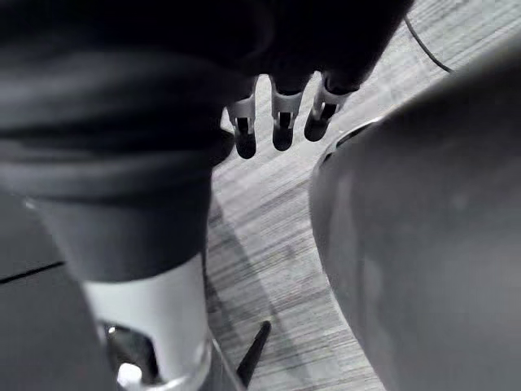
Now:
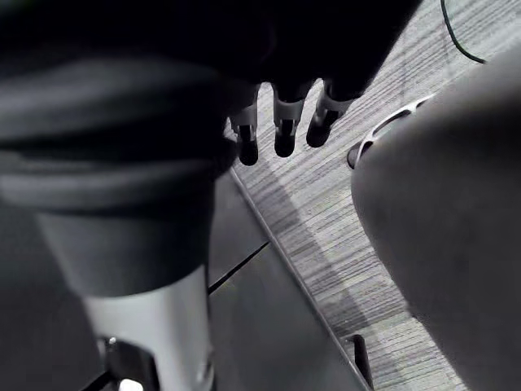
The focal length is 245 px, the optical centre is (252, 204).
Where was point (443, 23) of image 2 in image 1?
hidden
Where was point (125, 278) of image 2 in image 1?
on the gripper
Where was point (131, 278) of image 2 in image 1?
on the gripper
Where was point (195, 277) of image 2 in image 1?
on the gripper
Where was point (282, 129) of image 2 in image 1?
on the gripper
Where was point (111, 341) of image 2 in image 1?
on the gripper
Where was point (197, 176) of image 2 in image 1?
on the gripper
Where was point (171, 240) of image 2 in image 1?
on the gripper
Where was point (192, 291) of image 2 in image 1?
on the gripper
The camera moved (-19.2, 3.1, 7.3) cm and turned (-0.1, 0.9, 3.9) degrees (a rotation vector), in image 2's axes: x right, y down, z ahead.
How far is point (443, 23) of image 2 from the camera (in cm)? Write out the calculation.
In image 1: hidden, so can't triangulate
Estimated depth ≈ 47.5 cm
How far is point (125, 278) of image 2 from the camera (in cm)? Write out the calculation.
In image 1: it moves with the camera, so can't triangulate
Estimated depth ≈ 6.3 cm
